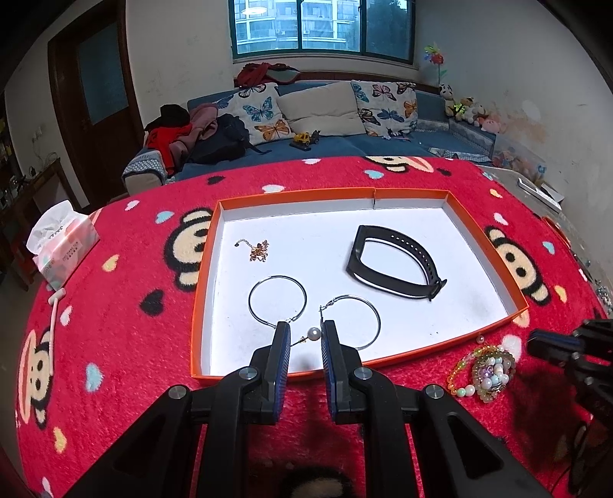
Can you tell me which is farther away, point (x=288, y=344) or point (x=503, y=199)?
point (x=503, y=199)
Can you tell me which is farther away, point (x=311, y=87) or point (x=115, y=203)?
point (x=311, y=87)
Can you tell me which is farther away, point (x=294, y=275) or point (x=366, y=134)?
point (x=366, y=134)
